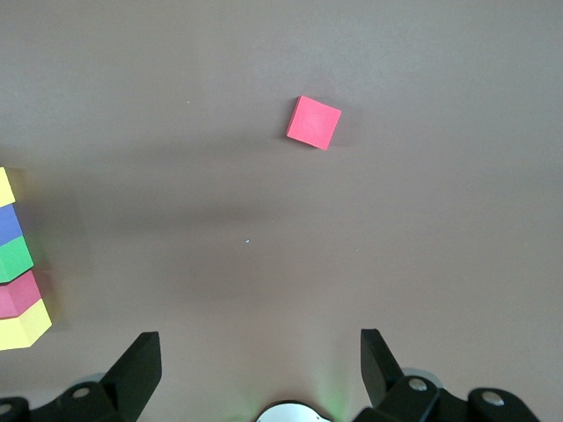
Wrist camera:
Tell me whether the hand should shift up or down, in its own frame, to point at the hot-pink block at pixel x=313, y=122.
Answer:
up
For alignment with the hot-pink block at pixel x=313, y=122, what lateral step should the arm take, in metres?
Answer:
0.057 metres to the right
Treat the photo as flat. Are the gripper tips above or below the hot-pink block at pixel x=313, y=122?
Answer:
below
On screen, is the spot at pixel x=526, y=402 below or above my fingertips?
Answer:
below
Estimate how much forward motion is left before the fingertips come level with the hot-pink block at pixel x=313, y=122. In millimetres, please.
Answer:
340 millimetres
